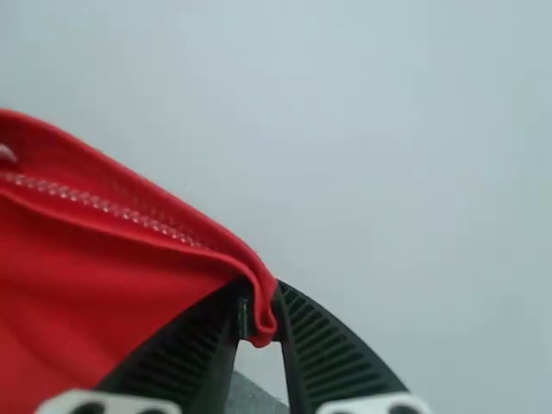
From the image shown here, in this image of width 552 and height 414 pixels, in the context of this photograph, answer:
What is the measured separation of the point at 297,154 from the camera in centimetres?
28.6

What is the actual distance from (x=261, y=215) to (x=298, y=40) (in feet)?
0.423

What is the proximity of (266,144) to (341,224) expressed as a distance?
8.4cm

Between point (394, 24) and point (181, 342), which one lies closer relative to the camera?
point (181, 342)

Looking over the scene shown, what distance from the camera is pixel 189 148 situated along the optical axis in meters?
0.288

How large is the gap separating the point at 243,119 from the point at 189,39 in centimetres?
6.4

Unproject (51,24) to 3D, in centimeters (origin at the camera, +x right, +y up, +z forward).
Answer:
(-15.1, 12.2, 26.7)

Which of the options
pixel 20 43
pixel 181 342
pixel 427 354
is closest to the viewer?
pixel 181 342

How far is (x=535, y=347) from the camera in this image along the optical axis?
33.1 centimetres

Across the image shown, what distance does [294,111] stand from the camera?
0.921 feet

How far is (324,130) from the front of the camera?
0.934ft

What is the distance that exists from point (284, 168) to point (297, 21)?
10.1 centimetres

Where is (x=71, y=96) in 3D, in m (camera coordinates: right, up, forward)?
(-0.142, 0.075, 0.276)

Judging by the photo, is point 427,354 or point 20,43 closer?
point 20,43

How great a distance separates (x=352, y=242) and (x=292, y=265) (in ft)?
0.170

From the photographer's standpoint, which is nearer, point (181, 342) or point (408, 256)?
point (181, 342)

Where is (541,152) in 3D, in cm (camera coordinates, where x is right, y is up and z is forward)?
(19.7, 3.8, 28.9)

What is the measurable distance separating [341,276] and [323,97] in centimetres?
14.2

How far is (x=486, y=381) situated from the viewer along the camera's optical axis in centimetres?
34.8

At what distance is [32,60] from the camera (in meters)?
0.270

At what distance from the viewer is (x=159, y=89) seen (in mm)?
274

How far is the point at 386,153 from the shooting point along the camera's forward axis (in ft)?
0.955

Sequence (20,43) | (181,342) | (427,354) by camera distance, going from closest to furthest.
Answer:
(181,342) → (20,43) → (427,354)
